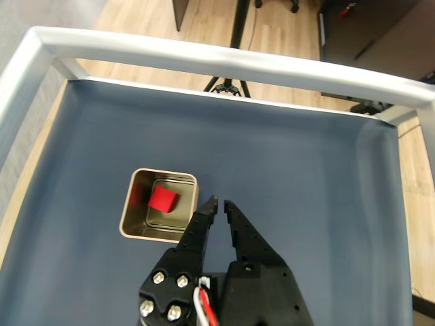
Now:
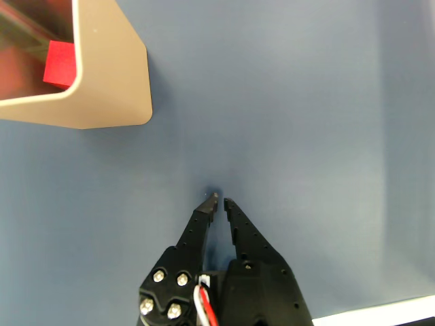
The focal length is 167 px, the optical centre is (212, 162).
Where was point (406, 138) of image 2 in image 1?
[347, 288]
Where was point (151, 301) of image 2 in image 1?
on the gripper
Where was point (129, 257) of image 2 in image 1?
out of view
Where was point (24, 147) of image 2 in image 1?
[116, 247]
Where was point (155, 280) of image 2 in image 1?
on the gripper
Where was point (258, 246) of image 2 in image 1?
on the gripper
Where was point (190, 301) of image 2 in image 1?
on the gripper
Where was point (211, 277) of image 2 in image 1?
on the gripper
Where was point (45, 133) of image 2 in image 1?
[131, 241]
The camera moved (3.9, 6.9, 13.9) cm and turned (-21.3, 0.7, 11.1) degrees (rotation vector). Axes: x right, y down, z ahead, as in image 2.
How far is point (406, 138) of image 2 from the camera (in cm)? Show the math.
In image 1: (347, 288)
Lens distortion: small
Without the rotation = (347, 288) rotated by (21.3, -0.7, -11.1) degrees = (337, 187)
Shift in x = 337 - 406 = -69 px
Pixels from centre = 337 - 212 = 125 px
Depth = (focal length · move right - pixels from centre · move ahead) / shift = (167 · 3.9 - 125 · 13.9) / (-69) = (651.3 - 1737.5) / (-69) = -1086.2 / (-69) = 15.7 cm
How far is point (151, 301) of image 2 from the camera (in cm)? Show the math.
In image 1: it moves with the camera, so can't triangulate
Depth ≈ 7.0 cm
